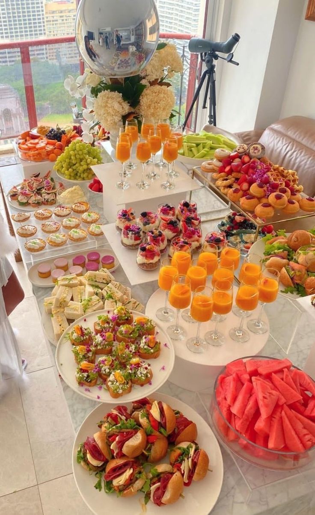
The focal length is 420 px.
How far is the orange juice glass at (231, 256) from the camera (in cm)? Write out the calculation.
Edge pixels: (233, 247), (226, 268)
Real size ≈ 8.4 cm
Size in pixels = √((233 - 226)² + (268 - 247)²) = 22 px
Distance from the camera = focal length · real size / size in pixels = 420 · 8.4 / 22 = 160.4 cm
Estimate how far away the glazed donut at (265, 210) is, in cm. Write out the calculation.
Edge pixels: (254, 211), (274, 211)
Real size ≈ 8.1 cm
Size in pixels = 274 - 254 = 20 px
Distance from the camera = focal length · real size / size in pixels = 420 · 8.1 / 20 = 170.1 cm
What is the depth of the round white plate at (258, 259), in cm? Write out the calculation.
Edge pixels: (259, 238), (280, 290)
Real size ≈ 23.3 cm
Size in pixels = √((280 - 259)² + (290 - 238)²) = 56 px
Distance from the camera = focal length · real size / size in pixels = 420 · 23.3 / 56 = 174.8 cm
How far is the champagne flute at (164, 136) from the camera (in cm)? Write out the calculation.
Edge pixels: (164, 122), (164, 167)
Real size ≈ 23.6 cm
Size in pixels = 167 - 122 = 45 px
Distance from the camera = focal length · real size / size in pixels = 420 · 23.6 / 45 = 220.3 cm
